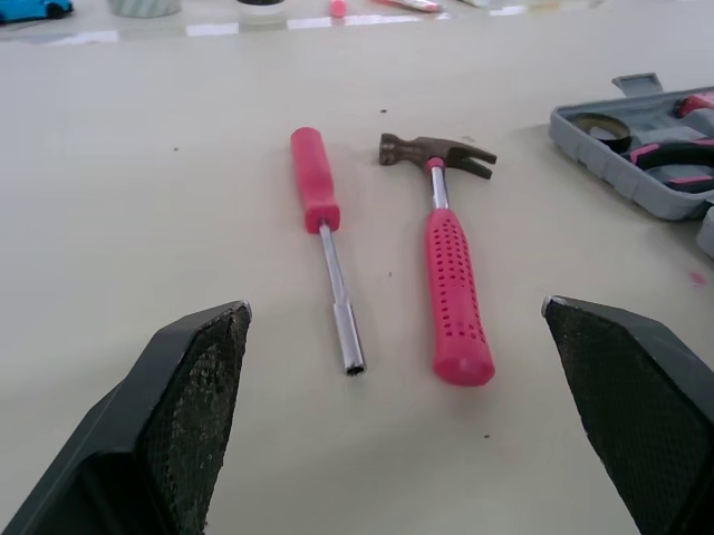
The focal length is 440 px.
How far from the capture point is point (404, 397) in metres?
0.155

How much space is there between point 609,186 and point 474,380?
0.172 metres

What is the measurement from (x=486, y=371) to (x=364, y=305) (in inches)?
2.18

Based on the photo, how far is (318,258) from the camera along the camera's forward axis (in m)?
0.202

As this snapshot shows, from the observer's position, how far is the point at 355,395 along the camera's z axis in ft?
0.504

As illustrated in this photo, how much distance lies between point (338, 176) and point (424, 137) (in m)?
0.060

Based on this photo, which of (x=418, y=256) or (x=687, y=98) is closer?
(x=418, y=256)

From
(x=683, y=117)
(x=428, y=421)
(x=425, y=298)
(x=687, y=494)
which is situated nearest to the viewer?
(x=687, y=494)

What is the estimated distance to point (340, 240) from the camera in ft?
0.699

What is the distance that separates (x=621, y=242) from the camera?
0.728 feet

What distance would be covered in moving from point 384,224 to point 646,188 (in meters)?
0.146

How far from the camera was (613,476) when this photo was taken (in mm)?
79

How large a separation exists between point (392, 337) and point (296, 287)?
46mm

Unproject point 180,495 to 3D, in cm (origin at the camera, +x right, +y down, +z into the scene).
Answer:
(-2.7, 3.3, 6.4)

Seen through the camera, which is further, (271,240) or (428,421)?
(271,240)

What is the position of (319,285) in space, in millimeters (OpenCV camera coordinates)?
(-18, 7, 189)

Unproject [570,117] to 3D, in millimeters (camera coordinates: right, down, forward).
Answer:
(143, -105, 301)

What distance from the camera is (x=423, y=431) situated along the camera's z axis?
0.482 feet

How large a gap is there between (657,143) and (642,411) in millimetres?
263

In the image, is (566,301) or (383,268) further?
(383,268)

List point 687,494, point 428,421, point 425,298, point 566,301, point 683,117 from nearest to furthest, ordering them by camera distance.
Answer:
point 687,494 → point 566,301 → point 428,421 → point 425,298 → point 683,117

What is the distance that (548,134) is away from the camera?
300 millimetres

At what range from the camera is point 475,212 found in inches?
9.27
